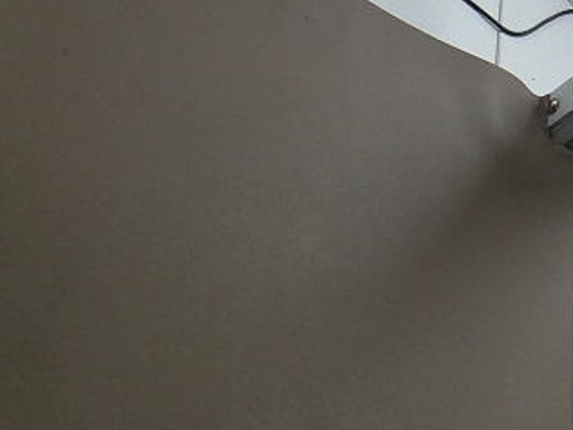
depth reading for the surface at 376,66 (cm)	44
farther target (the surface at 19,256, the surface at 245,138)	surface at 245,138
the surface at 446,280 to the surface at 124,29 straight line (cm)	18
the surface at 263,385 camera range (cm)	33
estimated depth of the surface at 124,29 (cm)	37
the surface at 334,352 z-depth (cm)	35
